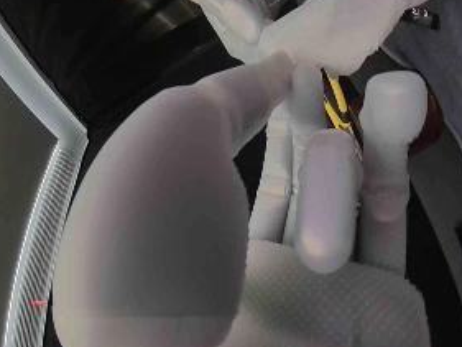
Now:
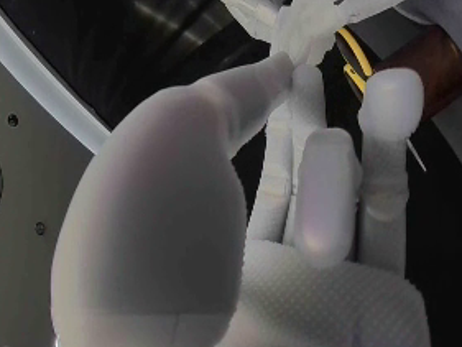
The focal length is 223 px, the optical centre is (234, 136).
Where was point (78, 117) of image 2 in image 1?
[36, 90]
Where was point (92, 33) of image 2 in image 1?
[59, 3]
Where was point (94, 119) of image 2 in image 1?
[53, 94]
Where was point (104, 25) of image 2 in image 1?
out of view
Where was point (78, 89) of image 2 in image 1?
[38, 60]
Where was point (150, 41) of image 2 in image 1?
[118, 21]
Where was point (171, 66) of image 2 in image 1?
[137, 50]
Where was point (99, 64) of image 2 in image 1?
[63, 37]
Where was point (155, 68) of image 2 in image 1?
[120, 49]
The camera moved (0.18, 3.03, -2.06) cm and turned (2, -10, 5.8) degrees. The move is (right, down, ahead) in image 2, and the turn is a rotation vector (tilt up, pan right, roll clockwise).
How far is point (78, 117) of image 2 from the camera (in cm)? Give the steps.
Match in image 1: (36, 90)
Lens distortion: too large to triangulate
Depth ≈ 121.8 cm
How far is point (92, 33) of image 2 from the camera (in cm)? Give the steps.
Match in image 1: (59, 3)
Lens distortion: too large to triangulate
Depth ≈ 101.6 cm
